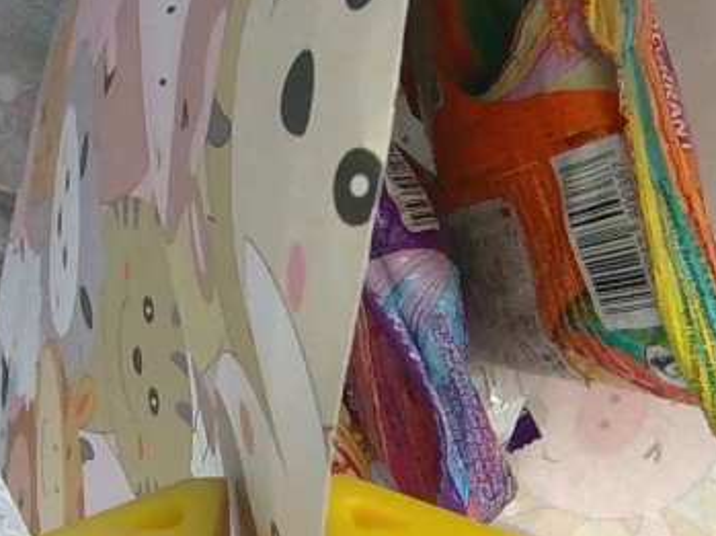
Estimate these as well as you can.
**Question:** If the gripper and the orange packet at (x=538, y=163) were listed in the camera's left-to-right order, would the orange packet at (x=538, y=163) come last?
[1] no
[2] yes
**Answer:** [2]

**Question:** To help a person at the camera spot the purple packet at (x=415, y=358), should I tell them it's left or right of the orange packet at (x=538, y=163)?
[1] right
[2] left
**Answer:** [2]

